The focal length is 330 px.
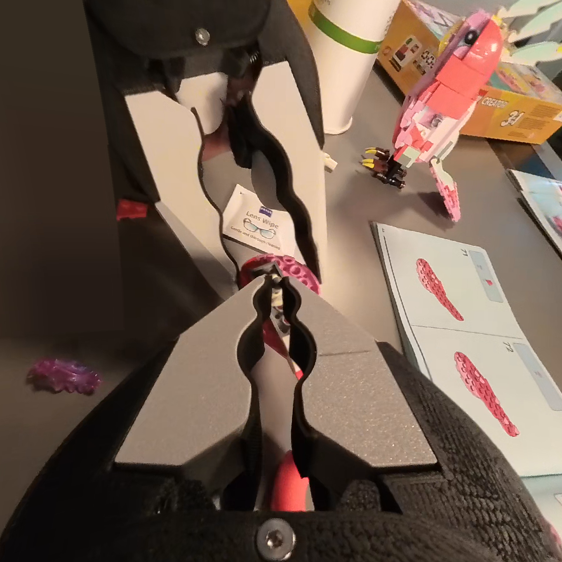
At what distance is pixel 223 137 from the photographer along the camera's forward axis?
196 millimetres

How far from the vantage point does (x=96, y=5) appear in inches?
5.06

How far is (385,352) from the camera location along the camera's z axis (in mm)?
91

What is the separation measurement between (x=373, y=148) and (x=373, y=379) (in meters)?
0.30

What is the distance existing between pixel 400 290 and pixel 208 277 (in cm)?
15.7

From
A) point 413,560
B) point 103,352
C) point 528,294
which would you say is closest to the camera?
point 413,560

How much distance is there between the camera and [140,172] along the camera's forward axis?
139mm

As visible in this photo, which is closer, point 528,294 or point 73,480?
point 73,480

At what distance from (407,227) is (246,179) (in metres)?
0.15

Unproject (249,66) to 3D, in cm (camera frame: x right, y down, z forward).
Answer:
(-1.5, -9.8, 16.4)

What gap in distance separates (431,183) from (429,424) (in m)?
0.35

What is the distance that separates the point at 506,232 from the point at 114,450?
41.5cm

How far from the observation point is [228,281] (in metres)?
0.16

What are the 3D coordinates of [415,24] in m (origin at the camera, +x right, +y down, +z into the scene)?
(0.165, -0.312, 0.440)

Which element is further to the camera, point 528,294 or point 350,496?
point 528,294

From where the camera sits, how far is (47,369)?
0.461 ft

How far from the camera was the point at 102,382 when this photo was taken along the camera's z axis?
0.15 metres

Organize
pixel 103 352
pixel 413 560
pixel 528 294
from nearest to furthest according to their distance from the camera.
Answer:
1. pixel 413 560
2. pixel 103 352
3. pixel 528 294

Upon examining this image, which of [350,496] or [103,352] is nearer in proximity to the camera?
[350,496]

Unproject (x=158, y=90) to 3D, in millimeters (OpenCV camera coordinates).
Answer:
(-53, -82, 152)

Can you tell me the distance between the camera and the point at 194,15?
140 mm

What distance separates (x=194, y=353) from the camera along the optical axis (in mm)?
91

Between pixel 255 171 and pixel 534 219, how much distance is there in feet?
1.25
